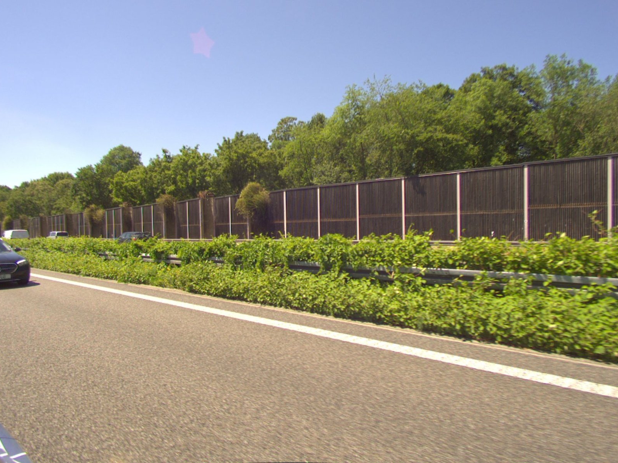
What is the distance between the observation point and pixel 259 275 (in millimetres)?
8653

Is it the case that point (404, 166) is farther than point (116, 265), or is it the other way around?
point (404, 166)

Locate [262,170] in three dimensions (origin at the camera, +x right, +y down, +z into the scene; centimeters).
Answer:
(-529, -666, 4320)

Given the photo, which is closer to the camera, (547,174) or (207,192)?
(547,174)

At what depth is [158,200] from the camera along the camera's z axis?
4873 centimetres

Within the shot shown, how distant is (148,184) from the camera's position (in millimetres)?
55742

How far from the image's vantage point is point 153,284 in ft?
36.6

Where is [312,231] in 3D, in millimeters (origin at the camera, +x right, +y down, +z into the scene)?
(286, 21, 34613)

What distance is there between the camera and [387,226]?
1183 inches

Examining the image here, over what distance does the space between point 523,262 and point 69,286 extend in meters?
11.5

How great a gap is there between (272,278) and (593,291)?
5.54m

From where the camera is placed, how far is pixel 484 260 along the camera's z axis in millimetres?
6744

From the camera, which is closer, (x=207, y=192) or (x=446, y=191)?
(x=446, y=191)

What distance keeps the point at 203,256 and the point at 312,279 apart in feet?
14.0

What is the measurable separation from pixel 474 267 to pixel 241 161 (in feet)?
122

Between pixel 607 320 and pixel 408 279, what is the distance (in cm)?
294

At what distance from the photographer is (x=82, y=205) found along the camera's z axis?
69.8 metres

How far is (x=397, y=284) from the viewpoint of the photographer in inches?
297

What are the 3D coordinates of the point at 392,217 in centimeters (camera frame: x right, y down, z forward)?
(634, -109, 2982)

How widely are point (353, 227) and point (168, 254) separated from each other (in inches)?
831

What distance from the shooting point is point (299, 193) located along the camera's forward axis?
35.5 meters

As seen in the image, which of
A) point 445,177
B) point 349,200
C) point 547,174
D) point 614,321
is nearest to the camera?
point 614,321

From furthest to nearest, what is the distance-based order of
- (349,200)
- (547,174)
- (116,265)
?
(349,200) → (547,174) → (116,265)
